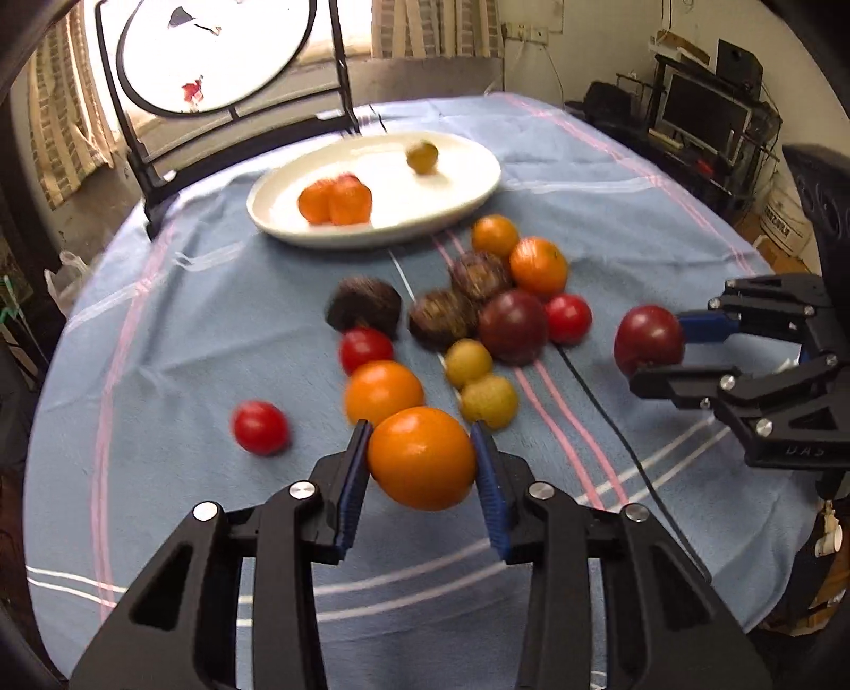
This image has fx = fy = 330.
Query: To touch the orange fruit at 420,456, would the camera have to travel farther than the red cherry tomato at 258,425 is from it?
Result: no
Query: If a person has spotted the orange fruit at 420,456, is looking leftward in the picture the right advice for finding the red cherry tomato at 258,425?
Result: yes
